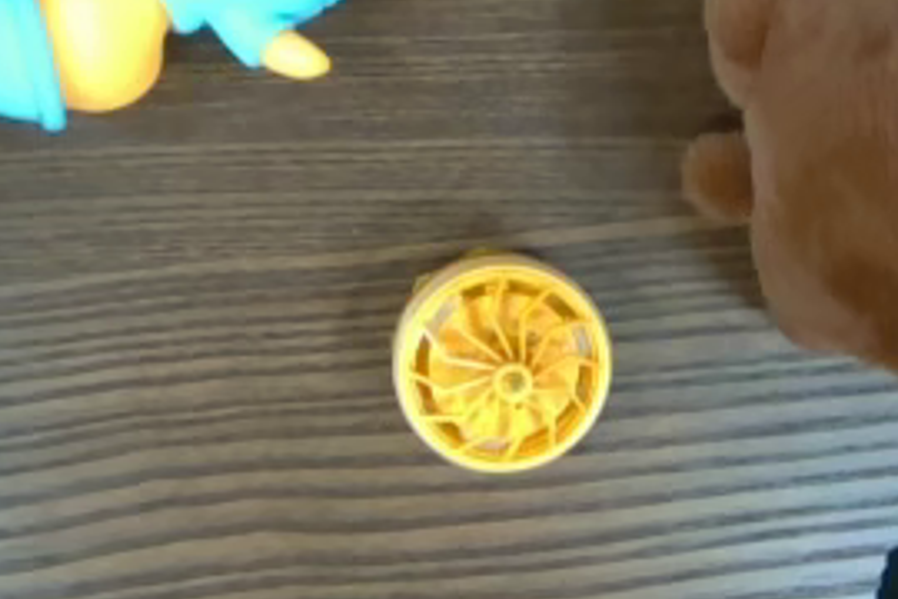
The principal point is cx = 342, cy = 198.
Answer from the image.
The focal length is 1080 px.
Please state where the yellow disc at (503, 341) is relative to the camera as three numbers (x, y, z) in millimetres, using axes x forward, y right, z up.
(251, 37, -33)
